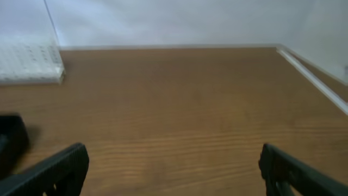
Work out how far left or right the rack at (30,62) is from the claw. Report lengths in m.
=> Best guess: 0.311 m to the left.
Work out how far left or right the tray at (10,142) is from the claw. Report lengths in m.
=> Best guess: 0.215 m to the left.
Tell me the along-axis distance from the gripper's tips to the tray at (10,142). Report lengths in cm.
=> Around 10.0 cm forward.
